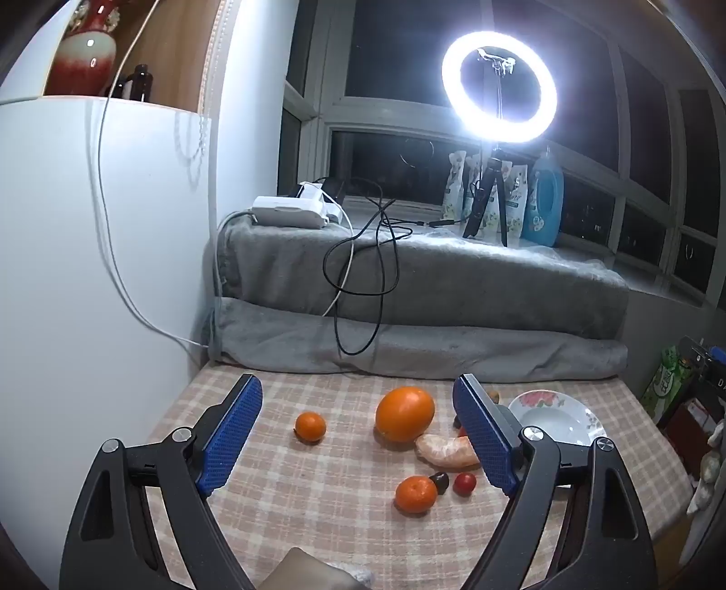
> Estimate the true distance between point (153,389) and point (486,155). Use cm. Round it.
71 cm
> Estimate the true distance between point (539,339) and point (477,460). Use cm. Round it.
27 cm
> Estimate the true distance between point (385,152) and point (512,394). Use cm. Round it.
102 cm
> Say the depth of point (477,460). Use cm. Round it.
26 cm
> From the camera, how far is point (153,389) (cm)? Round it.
28 cm
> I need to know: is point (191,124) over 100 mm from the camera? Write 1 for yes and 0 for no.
1
